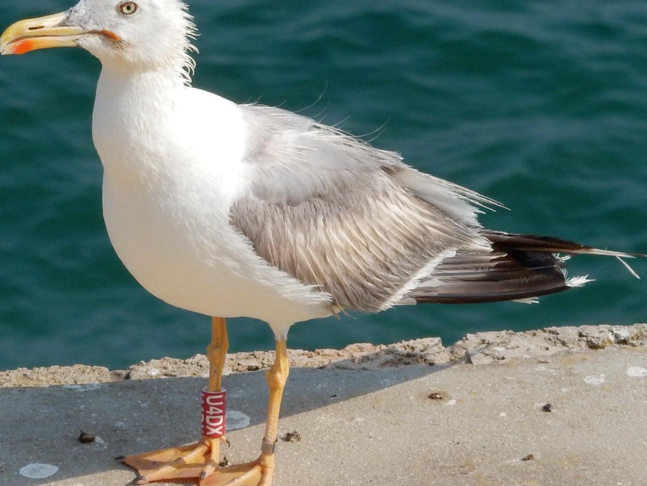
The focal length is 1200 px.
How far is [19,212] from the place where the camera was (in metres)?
9.62

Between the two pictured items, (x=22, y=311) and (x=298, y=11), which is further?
(x=298, y=11)

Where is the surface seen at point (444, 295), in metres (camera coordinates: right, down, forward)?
(0.62, 0.27, 6.22)

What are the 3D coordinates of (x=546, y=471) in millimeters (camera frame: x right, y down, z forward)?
(1053, 1077, 5692)

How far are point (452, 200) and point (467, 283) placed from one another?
458mm

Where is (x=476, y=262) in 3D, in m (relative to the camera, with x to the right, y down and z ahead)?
(0.81, 0.10, 6.37)

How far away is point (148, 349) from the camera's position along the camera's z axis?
29.1 ft

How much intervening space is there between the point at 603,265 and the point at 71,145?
452 cm

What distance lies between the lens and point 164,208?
17.0ft

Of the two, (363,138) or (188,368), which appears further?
(363,138)

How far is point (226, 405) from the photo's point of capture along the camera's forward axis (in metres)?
6.39

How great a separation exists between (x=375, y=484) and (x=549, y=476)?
815 mm

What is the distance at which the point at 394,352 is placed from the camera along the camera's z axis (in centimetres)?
717

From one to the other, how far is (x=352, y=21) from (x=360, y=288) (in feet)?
19.6

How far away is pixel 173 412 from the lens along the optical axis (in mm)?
6432

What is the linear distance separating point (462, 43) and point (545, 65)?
2.60 feet

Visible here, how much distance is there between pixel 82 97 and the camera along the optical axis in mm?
10644

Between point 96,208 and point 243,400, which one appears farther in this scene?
point 96,208

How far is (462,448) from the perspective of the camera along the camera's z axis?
232 inches

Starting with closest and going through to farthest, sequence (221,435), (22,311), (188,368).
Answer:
(221,435) < (188,368) < (22,311)

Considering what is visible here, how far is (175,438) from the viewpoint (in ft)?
20.4

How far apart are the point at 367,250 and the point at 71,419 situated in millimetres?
1801

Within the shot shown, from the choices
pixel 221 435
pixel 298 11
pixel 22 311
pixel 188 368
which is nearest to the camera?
pixel 221 435
